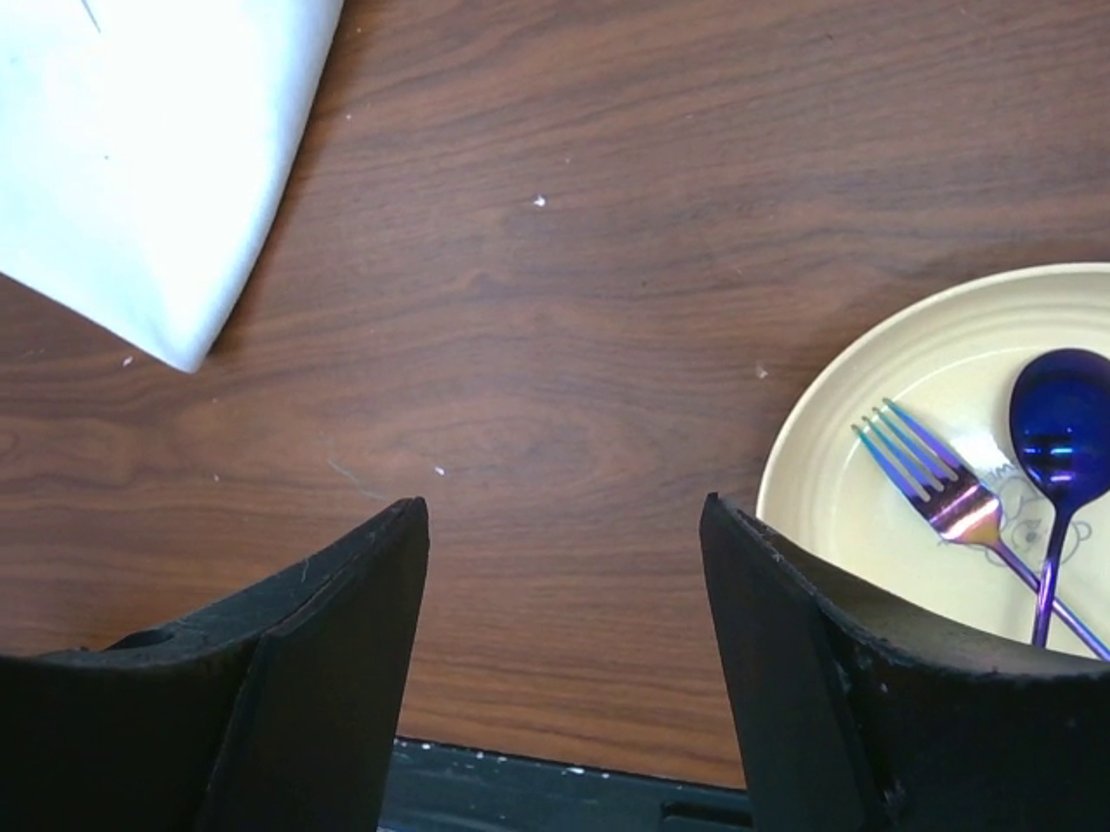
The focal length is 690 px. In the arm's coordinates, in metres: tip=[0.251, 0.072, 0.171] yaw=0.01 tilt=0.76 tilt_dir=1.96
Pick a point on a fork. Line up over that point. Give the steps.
Fork: at (961, 510)
Spot straight below the gripper: (689, 405)
Error right in the image ≈ 0.105 m
Error up in the image ≈ -0.030 m
Image right, in the arm's axes = (cos(yaw), sin(yaw)) = (cos(0.01), sin(0.01)) = (1.000, 0.010)
Image up, in the arm's axes = (-sin(yaw), cos(yaw)) = (-0.010, 1.000)
Move = error right × image right + error up × image up = 0.105 × (1.000, 0.010) + (-0.030) × (-0.010, 1.000) = (0.105, -0.029) m
Target = tip + move = (0.251, 0.072) + (0.105, -0.029) = (0.356, 0.043) m
Length of the move = √(0.105² + (-0.029)²) = 0.109 m
Lined up before moving (within 0.02 m)? 0.109 ≥ 0.02, so no
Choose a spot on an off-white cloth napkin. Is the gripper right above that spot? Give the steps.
Off-white cloth napkin: at (151, 113)
Spot straight below the gripper: (689, 405)
Error right in the image ≈ -0.283 m
Error up in the image ≈ 0.144 m
Image right, in the arm's axes = (cos(yaw), sin(yaw)) = (cos(0.01), sin(0.01)) = (1.000, 0.010)
Image up, in the arm's axes = (-sin(yaw), cos(yaw)) = (-0.010, 1.000)
Move = error right × image right + error up × image up = -0.283 × (1.000, 0.010) + 0.144 × (-0.010, 1.000) = (-0.284, 0.141) m
Target = tip + move = (0.251, 0.072) + (-0.284, 0.141) = (-0.033, 0.213) m
Length of the move = √((-0.284)² + 0.141²) = 0.317 m
Lined up (within 0.02 m)? 0.317 ≥ 0.02, so no
